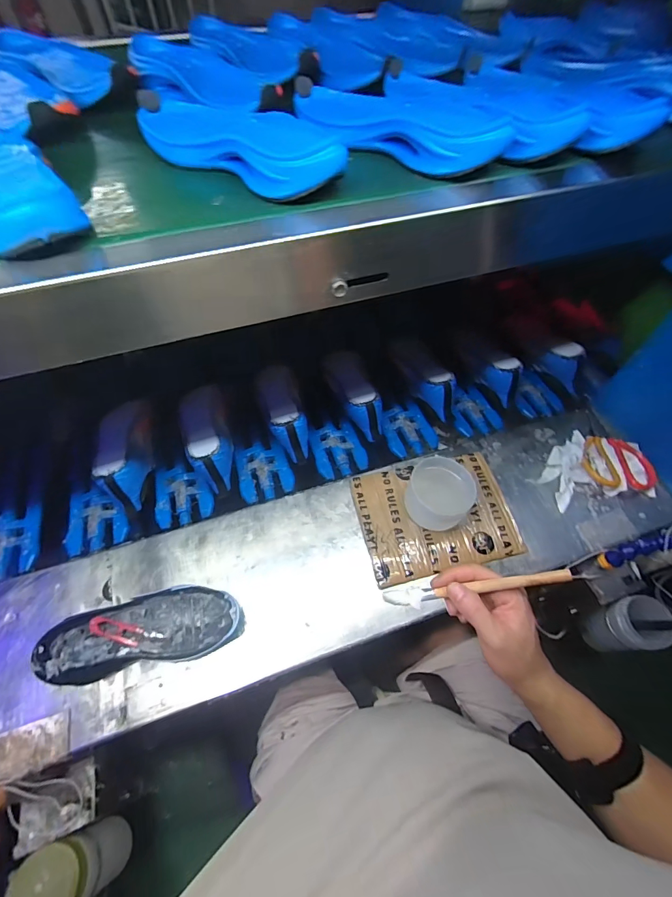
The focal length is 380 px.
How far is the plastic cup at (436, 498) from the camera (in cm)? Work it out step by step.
Opposite edges: (440, 456), (440, 531)
Real size across the line of sight ≈ 11.4 cm
Apparent size = 531 - 456 = 75 px
Depth = focal length · real size / apparent size = 380 · 11.4 / 75 = 57.8 cm
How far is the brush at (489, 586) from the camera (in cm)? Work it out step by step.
Opposite edges: (388, 602), (589, 574)
Real size across the line of sight ≈ 20.3 cm
Apparent size = √((589 - 388)² + (602 - 574)²) = 203 px
Depth = focal length · real size / apparent size = 380 · 20.3 / 203 = 38.0 cm
